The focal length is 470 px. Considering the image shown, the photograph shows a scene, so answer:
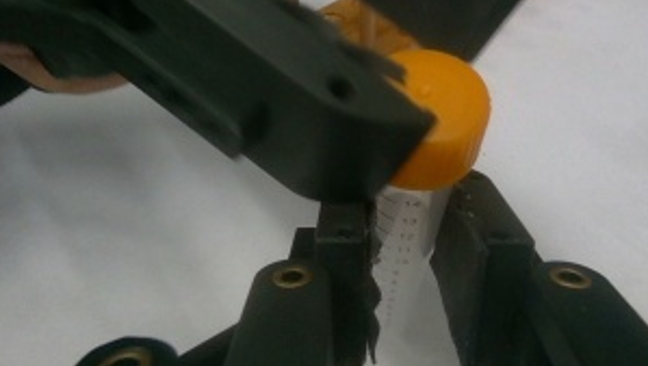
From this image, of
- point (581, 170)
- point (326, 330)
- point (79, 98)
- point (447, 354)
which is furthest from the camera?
point (79, 98)

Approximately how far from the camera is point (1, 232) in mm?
252

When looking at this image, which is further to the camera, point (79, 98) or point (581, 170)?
point (79, 98)

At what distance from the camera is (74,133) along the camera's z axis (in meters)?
0.29

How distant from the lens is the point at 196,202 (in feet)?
0.82

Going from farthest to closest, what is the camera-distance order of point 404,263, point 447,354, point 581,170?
point 581,170 > point 447,354 > point 404,263

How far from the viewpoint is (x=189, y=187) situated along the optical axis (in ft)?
0.84

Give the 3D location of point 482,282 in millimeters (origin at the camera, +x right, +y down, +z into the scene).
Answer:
(25, 16, 73)

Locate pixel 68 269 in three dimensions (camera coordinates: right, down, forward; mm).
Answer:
(-123, 42, 236)

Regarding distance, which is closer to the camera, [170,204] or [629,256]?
[629,256]

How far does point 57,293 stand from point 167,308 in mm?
55

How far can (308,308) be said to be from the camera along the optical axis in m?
0.06

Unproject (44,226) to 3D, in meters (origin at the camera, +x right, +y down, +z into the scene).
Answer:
(-0.143, 0.022, 0.252)

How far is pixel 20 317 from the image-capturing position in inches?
8.82

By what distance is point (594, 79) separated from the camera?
10.70 inches

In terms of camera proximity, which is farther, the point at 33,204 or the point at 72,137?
the point at 72,137

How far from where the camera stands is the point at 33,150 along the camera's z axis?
0.28 metres

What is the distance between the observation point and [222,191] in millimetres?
253

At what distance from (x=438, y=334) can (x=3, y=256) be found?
214 millimetres

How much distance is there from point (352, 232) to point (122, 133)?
0.24 m

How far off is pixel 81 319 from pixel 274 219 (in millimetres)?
97

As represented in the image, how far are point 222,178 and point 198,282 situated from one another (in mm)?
60

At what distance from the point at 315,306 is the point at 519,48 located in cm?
28.2
